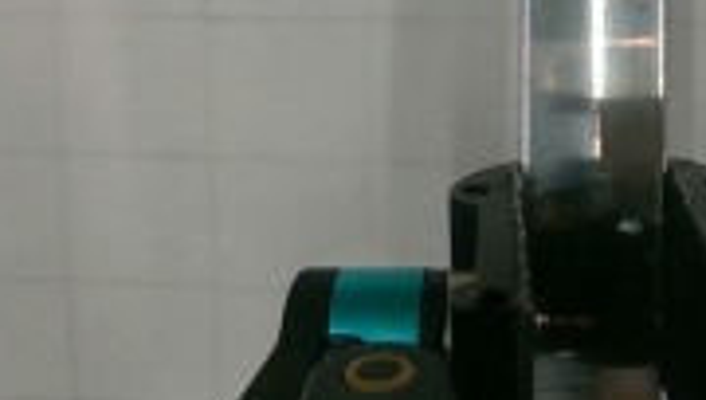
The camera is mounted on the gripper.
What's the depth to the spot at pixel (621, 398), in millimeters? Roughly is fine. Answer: 88
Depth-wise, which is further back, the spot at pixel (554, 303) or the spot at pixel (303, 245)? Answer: spot at pixel (303, 245)
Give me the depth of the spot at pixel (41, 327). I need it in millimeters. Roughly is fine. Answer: 143
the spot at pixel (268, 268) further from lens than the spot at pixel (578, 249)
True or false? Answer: true
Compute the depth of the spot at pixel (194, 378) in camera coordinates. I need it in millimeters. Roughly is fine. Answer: 138
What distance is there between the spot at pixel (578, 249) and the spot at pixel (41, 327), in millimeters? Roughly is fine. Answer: 91
